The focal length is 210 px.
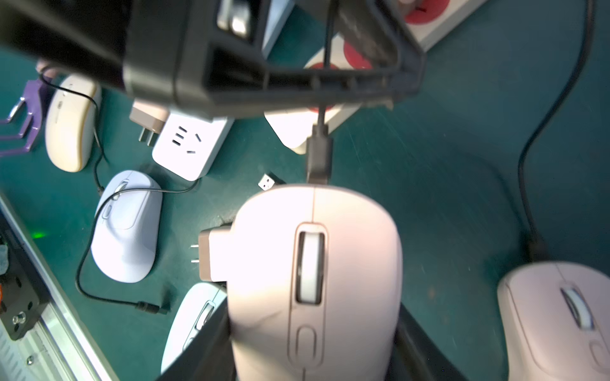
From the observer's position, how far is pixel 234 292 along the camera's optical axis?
72 mm

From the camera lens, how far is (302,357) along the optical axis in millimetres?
66

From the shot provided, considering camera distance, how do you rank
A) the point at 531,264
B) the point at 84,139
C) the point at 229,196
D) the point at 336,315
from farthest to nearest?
the point at 84,139
the point at 229,196
the point at 531,264
the point at 336,315

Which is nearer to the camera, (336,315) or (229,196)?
(336,315)

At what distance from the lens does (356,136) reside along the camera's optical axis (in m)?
0.183

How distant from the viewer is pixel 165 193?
0.230 meters

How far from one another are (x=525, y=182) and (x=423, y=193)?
0.220 feet

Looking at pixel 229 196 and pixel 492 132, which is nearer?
pixel 492 132

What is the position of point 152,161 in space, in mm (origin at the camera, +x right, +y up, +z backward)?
(-169, 19, -237)

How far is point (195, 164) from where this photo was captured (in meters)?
0.190

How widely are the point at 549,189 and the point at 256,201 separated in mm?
203

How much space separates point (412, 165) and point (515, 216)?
3.00 inches

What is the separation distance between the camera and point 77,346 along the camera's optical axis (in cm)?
25.0

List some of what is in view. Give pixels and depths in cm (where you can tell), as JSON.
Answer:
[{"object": "cable", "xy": [320, 118]}, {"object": "mouse", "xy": [313, 281], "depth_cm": 6.7}]

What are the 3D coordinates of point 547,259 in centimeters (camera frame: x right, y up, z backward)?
(16.3, -5.1, -14.3)

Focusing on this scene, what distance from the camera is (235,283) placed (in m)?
0.072

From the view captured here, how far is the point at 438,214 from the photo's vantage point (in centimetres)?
16.6

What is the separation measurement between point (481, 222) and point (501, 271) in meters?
0.035
